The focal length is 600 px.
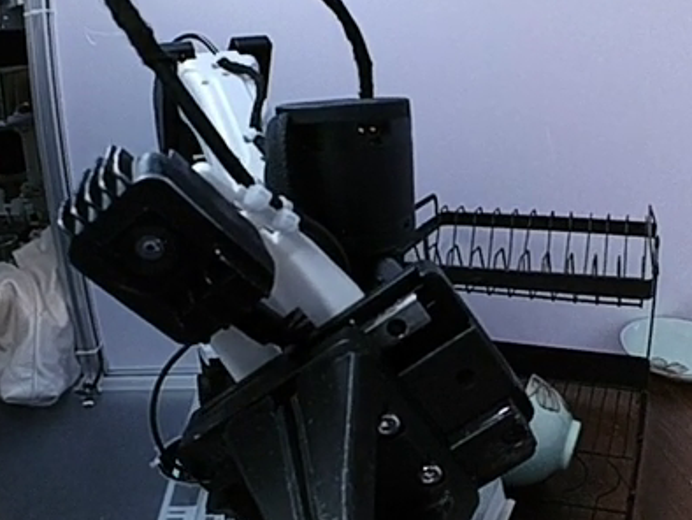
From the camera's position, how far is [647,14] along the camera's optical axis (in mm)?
726

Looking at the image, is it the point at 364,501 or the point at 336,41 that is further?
the point at 336,41

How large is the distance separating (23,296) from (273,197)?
2.291 feet

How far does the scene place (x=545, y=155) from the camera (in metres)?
0.784

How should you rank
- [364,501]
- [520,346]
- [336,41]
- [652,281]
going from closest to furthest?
1. [364,501]
2. [652,281]
3. [336,41]
4. [520,346]

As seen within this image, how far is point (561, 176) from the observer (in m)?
0.794

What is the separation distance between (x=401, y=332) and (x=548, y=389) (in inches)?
17.38

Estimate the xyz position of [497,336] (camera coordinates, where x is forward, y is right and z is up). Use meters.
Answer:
(0.870, 0.228, -0.114)

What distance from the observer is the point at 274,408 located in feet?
0.513

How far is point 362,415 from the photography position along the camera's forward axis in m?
0.142

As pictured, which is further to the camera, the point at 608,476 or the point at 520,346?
the point at 520,346

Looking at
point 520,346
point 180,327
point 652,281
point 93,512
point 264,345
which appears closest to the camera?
point 180,327

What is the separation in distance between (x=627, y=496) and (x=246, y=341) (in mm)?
471

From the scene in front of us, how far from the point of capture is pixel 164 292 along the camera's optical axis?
14.8cm

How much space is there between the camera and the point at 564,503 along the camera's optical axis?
529mm

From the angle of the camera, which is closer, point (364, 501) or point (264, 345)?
point (364, 501)

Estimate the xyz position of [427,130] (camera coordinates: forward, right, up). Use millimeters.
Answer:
(761, 107, 168)

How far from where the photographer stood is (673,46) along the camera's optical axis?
0.744m

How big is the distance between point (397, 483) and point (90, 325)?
0.743 m

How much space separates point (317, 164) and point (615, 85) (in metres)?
0.693

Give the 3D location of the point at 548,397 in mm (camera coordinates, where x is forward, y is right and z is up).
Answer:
(549, 198, -134)

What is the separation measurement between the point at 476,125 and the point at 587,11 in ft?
0.750

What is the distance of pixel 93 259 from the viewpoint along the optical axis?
0.451ft
